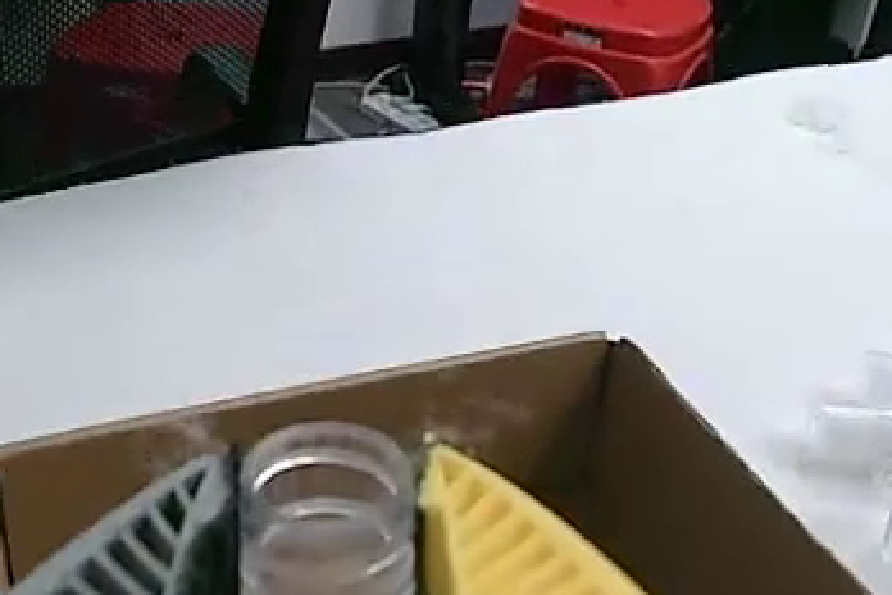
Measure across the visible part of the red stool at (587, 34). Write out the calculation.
Actual size ~ 34.8 cm
Opposite edges: (499, 47), (710, 18)
Apparent size = sqrt((710 - 499)**2 + (47 - 18)**2) = 213 px
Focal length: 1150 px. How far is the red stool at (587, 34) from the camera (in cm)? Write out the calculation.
Depth = focal length * actual size / apparent size = 1150 * 34.8 / 213 = 187.9 cm
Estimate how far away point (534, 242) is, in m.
0.47
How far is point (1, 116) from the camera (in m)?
0.59
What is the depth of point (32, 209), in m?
0.47
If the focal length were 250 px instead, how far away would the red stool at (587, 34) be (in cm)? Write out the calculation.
Depth = focal length * actual size / apparent size = 250 * 34.8 / 213 = 40.8 cm
